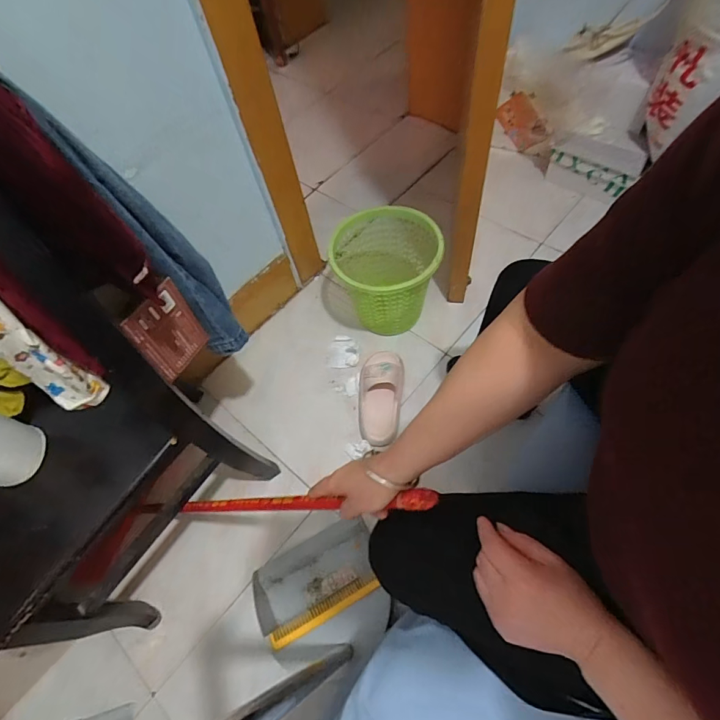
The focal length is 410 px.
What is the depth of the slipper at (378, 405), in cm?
104.3
